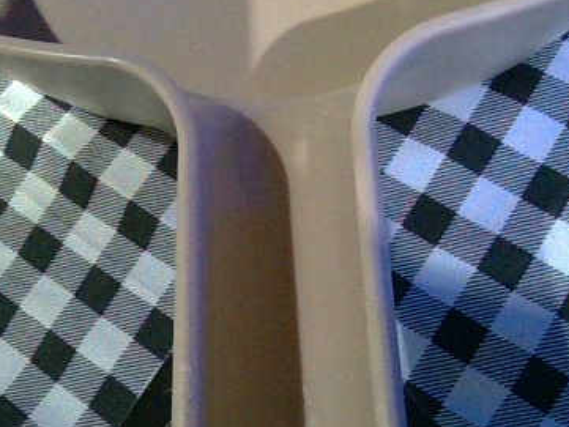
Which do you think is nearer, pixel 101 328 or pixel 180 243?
pixel 180 243

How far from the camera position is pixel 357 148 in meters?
0.089

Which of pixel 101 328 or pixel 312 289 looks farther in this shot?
pixel 101 328

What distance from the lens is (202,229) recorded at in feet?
0.289

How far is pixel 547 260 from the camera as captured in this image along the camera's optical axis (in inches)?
5.97

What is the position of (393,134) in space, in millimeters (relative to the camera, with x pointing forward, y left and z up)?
(162, -27, 19)

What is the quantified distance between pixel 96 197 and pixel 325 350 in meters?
0.094

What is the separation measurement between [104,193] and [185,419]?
0.098 metres

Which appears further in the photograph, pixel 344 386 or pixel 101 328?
pixel 101 328

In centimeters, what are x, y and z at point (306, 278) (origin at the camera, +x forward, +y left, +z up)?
(9.7, -0.3, -1.0)

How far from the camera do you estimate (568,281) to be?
0.493ft

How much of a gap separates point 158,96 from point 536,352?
103 millimetres

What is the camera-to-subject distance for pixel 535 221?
154 mm

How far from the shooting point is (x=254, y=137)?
0.110 metres

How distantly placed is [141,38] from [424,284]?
9.4cm

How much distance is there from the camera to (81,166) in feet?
0.535

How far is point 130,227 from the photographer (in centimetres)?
15.9

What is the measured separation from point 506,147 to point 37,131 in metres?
0.120

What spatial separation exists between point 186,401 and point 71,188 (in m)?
0.102

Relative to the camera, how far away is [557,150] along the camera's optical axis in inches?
6.19

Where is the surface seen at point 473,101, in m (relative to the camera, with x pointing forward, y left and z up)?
(0.162, -0.046, 0.027)
